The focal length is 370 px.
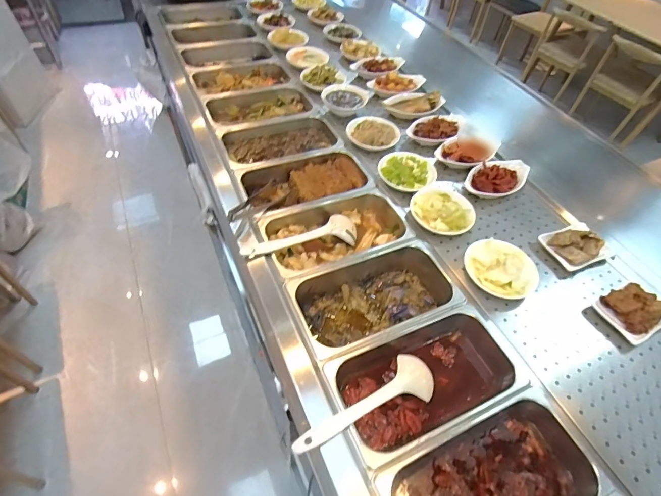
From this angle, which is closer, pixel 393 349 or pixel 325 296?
pixel 393 349

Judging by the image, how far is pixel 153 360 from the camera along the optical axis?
155.7 centimetres

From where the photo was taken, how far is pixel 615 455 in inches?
22.68

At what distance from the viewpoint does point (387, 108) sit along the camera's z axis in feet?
3.657

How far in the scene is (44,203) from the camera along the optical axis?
1883mm

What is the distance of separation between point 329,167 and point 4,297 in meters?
1.489

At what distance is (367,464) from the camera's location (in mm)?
546

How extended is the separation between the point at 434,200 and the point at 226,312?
111.7 centimetres

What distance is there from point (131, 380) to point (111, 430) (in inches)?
7.29

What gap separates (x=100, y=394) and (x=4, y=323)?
50.9 cm

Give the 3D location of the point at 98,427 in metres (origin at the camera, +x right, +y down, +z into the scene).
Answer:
(-0.882, 0.684, 1.423)

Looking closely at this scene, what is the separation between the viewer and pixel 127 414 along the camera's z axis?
146.1 cm

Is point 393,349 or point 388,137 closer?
point 393,349

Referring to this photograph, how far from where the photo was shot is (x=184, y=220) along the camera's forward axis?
6.068 ft

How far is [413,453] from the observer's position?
1.822 ft

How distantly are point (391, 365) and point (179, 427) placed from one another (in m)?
1.134

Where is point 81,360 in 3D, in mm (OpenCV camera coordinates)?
(-1042, 470, 1562)

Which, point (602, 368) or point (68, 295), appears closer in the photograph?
point (602, 368)

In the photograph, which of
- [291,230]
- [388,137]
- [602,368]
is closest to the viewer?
[602,368]

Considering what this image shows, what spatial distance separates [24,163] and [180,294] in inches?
34.06

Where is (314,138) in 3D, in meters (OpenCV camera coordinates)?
(-0.044, -0.313, 1.068)

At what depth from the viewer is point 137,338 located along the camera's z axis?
1602mm

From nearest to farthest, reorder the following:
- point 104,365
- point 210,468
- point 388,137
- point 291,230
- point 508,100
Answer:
point 291,230, point 388,137, point 210,468, point 104,365, point 508,100
